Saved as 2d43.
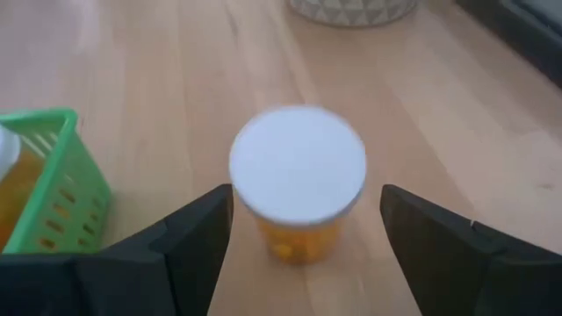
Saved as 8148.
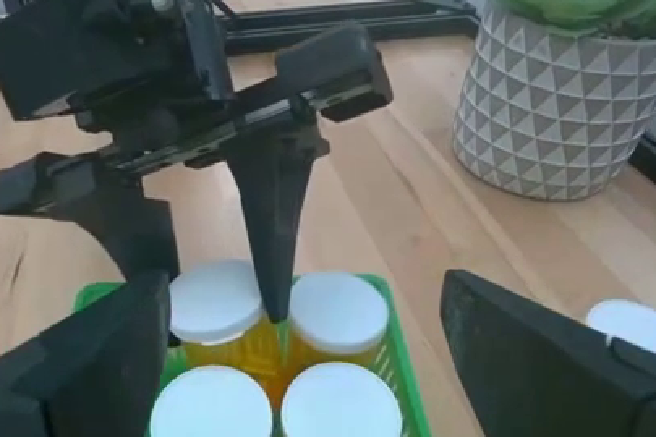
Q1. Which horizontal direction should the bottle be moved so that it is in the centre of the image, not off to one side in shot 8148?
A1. right

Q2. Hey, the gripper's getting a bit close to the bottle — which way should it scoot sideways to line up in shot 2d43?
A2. left

